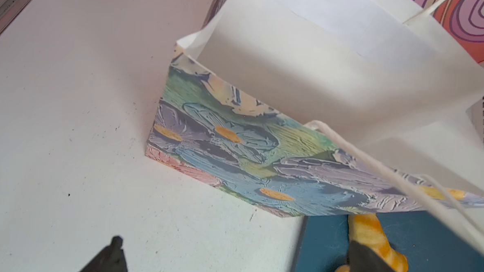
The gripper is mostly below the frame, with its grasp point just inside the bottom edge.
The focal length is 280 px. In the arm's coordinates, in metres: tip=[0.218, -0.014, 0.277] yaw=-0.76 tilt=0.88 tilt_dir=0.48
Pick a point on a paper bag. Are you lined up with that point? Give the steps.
Paper bag: pixel (304, 47)
Spot straight below the gripper: (153, 229)
Error right in the picture ~ 0.093 m
Error up in the picture ~ 0.140 m
Picture right, in the arm's axes = (cos(yaw), sin(yaw)) = (cos(-0.76), sin(-0.76)) = (0.725, -0.689)
Picture up, in the arm's axes = (-sin(yaw), cos(yaw)) = (0.689, 0.725)
Move = error right * picture right + error up * picture up = 0.093 * (0.725, -0.689) + 0.140 * (0.689, 0.725) = (0.164, 0.037) m
Target = tip + move = (0.218, -0.014) + (0.164, 0.037) = (0.382, 0.023) m
Distance to move = sqrt(0.164**2 + 0.037**2) = 0.168 m
Lined up (within 0.02 m)? 0.168 >= 0.02, so no
